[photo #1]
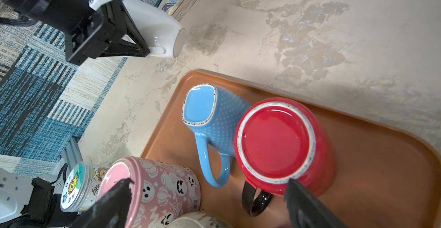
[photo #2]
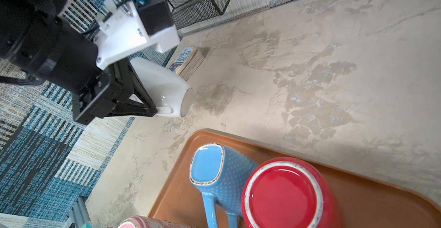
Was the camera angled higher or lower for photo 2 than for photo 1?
Higher
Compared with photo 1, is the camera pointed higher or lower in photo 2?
Higher
